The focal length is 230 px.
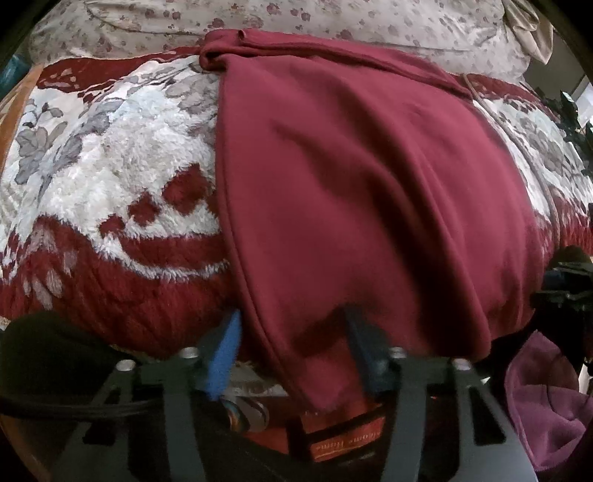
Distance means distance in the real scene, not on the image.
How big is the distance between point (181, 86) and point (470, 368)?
0.954ft

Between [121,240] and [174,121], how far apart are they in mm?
102

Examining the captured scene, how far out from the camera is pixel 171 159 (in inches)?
5.15

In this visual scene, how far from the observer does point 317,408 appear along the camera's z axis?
9.3 cm

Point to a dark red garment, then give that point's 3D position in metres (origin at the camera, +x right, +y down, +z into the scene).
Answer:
[363, 178], at (0.042, -0.042, 0.128)

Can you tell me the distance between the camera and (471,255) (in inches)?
4.74

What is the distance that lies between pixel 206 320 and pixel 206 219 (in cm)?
5.5

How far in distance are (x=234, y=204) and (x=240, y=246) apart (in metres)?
0.02

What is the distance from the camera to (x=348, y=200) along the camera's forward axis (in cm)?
12.4

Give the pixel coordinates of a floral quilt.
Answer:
[333, 18]

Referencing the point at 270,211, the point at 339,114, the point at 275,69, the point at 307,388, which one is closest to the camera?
the point at 307,388

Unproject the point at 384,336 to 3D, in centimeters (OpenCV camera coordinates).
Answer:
(3.7, 3.6, 8.3)

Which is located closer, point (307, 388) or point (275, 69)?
point (307, 388)

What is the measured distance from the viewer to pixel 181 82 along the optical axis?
0.555ft

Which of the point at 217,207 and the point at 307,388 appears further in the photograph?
the point at 217,207

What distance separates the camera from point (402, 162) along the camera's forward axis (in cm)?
12.7

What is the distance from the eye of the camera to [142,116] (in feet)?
0.47

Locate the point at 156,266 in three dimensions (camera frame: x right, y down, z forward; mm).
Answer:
(-77, 10, 111)

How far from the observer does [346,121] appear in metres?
0.14
